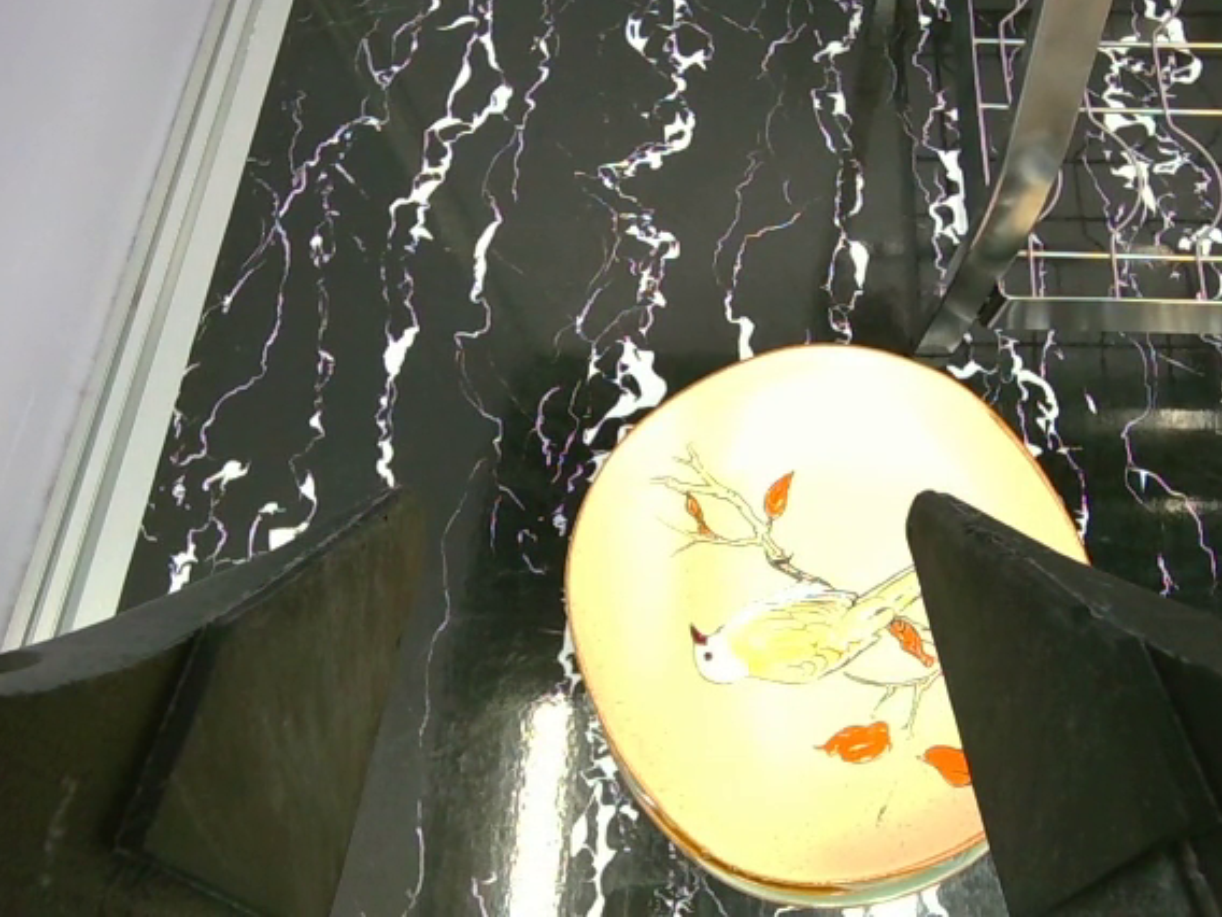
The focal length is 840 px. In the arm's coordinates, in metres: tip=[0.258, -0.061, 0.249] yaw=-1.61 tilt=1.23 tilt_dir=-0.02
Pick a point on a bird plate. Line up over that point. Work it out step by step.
Bird plate: pixel (754, 636)
Where the gripper would land: (694, 634)
Offset right in the picture ≈ 0.024 m
Offset up in the picture ≈ -0.001 m
Picture right, in the arm's axes = (cos(yaw), sin(yaw)) = (cos(-1.61), sin(-1.61)) = (-0.039, -0.999)
Picture up, in the arm's axes = (-sin(yaw), cos(yaw)) = (0.999, -0.039)
Move = offset right × picture right + offset up × picture up = 0.024 × (-0.039, -0.999) + (-0.001) × (0.999, -0.039) = (-0.002, -0.024) m
Target = tip + move = (0.258, -0.061) + (-0.002, -0.024) = (0.256, -0.085) m
Length of the move = √((-0.002)² + (-0.024)²) = 0.024 m
Lined up to begin with (within 0.02 m)? 0.024 ≥ 0.02, so no
